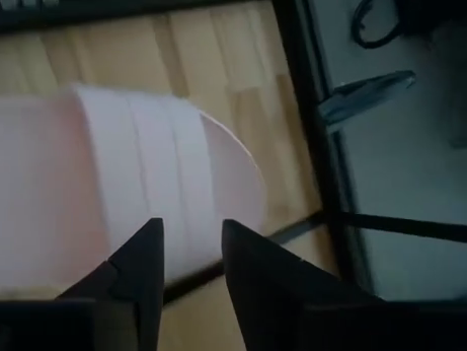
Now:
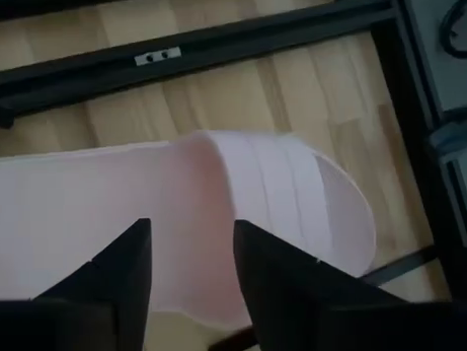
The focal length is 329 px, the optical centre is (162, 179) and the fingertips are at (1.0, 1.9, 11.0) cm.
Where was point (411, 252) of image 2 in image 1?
[301, 219]
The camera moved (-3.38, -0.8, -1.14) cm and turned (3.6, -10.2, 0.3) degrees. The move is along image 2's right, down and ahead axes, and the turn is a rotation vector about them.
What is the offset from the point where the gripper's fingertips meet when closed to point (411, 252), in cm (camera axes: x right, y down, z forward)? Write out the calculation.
In image 1: (301, 219)
Lens distortion: small, but the parallax is too slight for a reliable depth
Estimated depth: about 25.1 cm
Right of the camera: about 19.3 cm
Down from the camera: about 5.6 cm
From the fingertips = (right, down, depth) - fingertips = (19.3, 5.6, 25.1) - (1.0, 1.9, 11.0) = (18.3, 3.7, 14.1) cm
Would closing now pinch that exact spot? no
